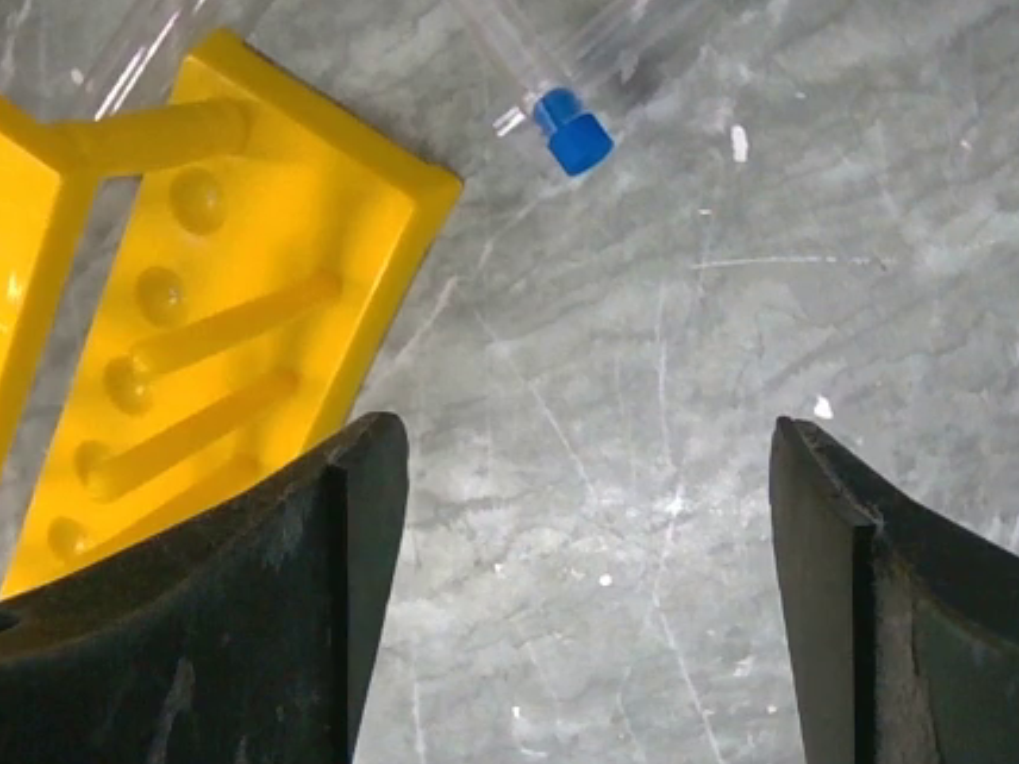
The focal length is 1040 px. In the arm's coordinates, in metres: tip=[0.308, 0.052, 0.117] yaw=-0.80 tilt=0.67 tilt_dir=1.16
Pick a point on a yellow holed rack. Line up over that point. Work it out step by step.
Yellow holed rack: pixel (289, 213)
Going straight down, the gripper lands at: (732, 277)
Gap right in the picture: about -0.111 m
Gap up in the picture: about 0.013 m
Picture right, in the arm's axes = (cos(yaw), sin(yaw)) = (cos(-0.80), sin(-0.80)) = (0.697, -0.717)
Picture up, in the arm's axes = (-sin(yaw), cos(yaw)) = (0.717, 0.697)
Move = gap right * picture right + gap up * picture up = -0.111 * (0.697, -0.717) + 0.013 * (0.717, 0.697) = (-0.068, 0.089) m
New position = tip + move = (0.308, 0.052) + (-0.068, 0.089) = (0.240, 0.141) m
Distance to move = sqrt((-0.068)^2 + 0.089^2) = 0.112 m
Lined up to begin with (within 0.02 m)? 0.112 >= 0.02, so no
